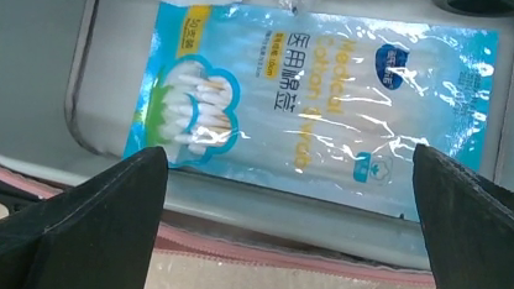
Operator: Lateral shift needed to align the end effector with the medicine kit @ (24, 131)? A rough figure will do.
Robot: Left by 5 inches
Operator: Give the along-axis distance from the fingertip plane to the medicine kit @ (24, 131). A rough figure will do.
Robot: 2 inches
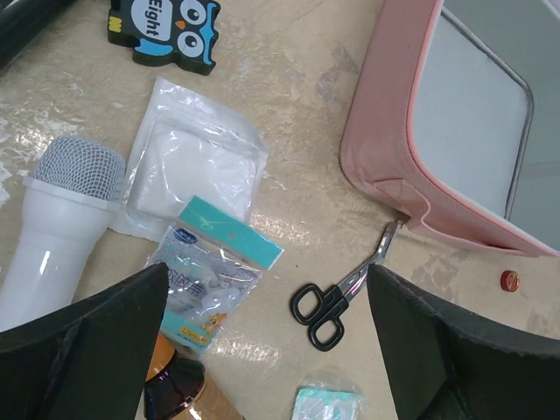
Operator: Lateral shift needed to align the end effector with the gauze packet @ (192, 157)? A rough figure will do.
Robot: Left by 2 inches
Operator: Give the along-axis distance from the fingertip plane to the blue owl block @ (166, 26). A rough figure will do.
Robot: 6 inches
